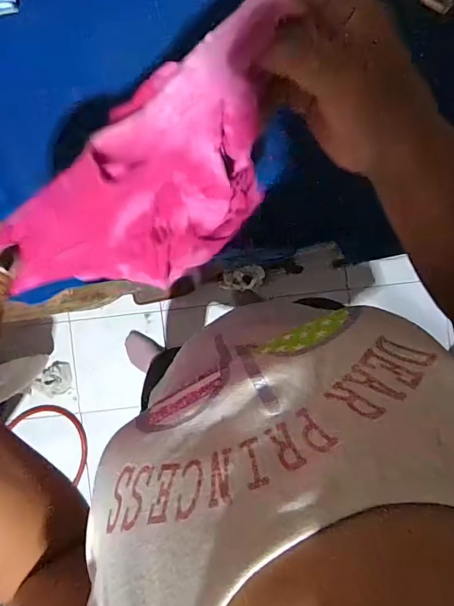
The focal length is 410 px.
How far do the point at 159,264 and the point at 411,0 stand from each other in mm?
551

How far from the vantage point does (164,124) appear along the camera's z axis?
20.2 cm

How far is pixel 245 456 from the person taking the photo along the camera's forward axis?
0.224m

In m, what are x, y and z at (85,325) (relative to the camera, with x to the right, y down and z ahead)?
(-0.450, 0.071, 1.295)

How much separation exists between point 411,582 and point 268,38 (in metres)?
0.239

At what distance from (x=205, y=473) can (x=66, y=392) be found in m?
1.218

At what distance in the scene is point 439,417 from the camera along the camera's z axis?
0.673 ft

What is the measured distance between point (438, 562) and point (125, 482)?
0.524ft

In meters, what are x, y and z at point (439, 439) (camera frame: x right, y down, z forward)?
(0.099, 0.064, 0.196)

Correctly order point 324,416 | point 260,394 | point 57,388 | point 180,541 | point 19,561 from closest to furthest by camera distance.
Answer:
point 180,541, point 324,416, point 260,394, point 19,561, point 57,388

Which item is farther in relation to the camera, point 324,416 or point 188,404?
point 188,404

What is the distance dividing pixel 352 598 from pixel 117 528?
12.6 cm

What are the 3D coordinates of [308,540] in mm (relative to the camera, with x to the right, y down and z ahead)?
(35, 102, 178)

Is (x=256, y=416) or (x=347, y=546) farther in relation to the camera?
(x=256, y=416)

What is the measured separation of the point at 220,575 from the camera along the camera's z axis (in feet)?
0.601

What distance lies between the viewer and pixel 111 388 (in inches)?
52.15

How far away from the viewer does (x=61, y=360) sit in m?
1.302

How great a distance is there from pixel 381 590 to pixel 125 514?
13.2 centimetres

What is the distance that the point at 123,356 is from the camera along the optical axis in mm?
1317

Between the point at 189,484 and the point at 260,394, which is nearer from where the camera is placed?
the point at 189,484

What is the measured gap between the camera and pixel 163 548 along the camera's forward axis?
0.205 m

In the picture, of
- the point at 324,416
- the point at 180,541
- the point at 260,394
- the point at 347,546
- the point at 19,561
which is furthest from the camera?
the point at 19,561

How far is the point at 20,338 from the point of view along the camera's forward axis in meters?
1.281
